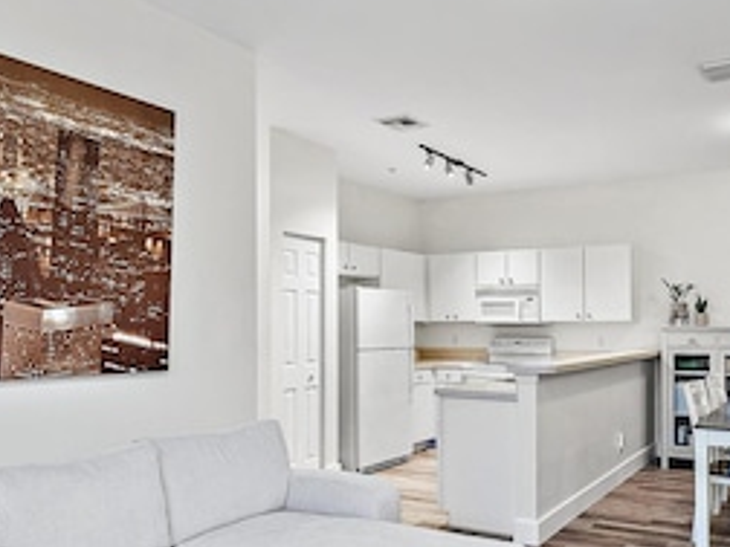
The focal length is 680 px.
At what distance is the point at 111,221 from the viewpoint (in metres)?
3.22

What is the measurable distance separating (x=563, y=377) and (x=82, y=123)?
2733 millimetres

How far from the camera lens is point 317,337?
18.8ft

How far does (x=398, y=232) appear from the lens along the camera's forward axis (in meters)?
7.39

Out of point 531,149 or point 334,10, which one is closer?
point 334,10

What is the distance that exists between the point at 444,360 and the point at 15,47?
5.04m

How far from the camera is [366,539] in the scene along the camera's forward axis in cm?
256

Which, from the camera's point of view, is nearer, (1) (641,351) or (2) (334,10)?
(2) (334,10)

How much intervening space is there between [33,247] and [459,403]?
7.39 ft

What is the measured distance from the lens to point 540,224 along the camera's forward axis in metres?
6.78

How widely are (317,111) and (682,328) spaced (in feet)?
11.2

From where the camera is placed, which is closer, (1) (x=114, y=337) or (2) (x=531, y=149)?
(1) (x=114, y=337)

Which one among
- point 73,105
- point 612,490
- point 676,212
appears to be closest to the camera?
point 73,105

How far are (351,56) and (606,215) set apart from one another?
3516mm

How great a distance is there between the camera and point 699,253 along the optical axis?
5685 mm

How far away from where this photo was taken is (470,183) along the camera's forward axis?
656cm

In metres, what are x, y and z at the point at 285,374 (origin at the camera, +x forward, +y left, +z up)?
(5.42, 0.51, -0.80)

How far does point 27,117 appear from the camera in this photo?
3029 millimetres

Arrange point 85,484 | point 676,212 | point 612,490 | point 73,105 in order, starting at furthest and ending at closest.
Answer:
point 676,212 > point 612,490 > point 73,105 > point 85,484

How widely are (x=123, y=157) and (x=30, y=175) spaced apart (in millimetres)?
382

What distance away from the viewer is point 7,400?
9.53ft

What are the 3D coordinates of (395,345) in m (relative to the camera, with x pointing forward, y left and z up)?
(6.25, -0.36, -0.68)

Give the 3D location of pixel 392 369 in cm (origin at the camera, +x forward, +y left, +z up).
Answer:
(622, -33, -89)
